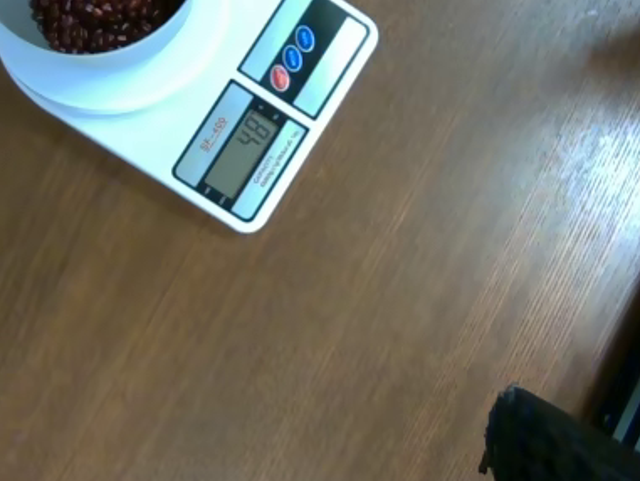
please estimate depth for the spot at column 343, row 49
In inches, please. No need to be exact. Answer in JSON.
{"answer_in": 13}
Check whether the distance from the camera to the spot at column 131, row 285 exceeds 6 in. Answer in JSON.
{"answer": true}
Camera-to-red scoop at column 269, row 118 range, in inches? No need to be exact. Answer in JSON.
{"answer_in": null}
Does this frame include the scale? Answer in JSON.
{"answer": true}
